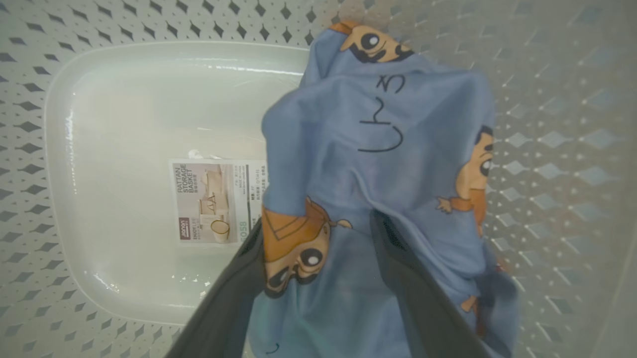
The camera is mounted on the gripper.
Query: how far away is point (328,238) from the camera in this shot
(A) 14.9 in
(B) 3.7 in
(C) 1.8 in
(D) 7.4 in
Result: (B) 3.7 in
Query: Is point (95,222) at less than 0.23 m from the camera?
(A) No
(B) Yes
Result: (B) Yes
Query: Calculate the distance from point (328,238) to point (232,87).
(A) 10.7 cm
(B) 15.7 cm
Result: (A) 10.7 cm
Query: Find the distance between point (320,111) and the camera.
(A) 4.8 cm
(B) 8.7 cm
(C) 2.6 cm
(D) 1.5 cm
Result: (B) 8.7 cm
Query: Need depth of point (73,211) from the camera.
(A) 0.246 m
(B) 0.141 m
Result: (B) 0.141 m
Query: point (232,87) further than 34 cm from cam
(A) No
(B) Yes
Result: (A) No
